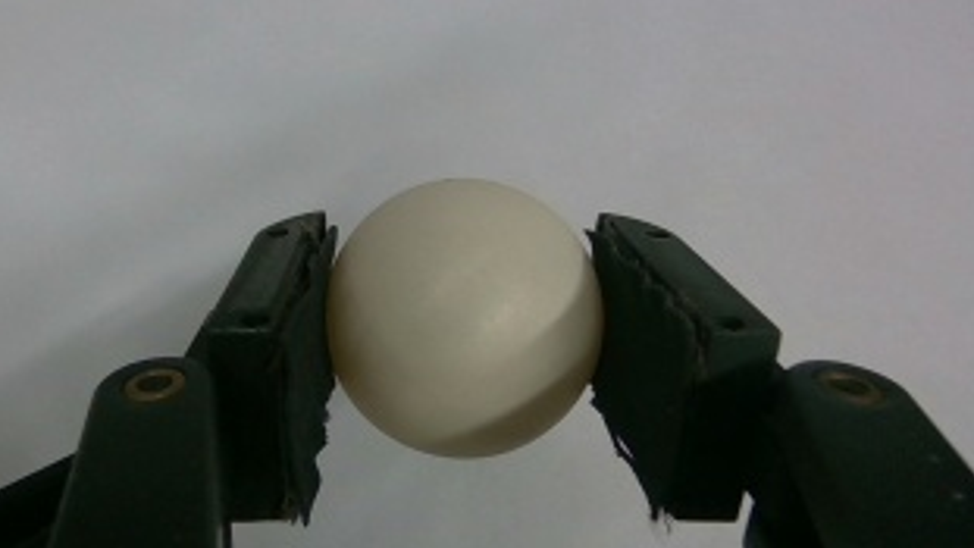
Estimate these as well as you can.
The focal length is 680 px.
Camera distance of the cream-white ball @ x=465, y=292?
77 millimeters
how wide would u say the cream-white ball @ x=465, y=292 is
33 millimeters
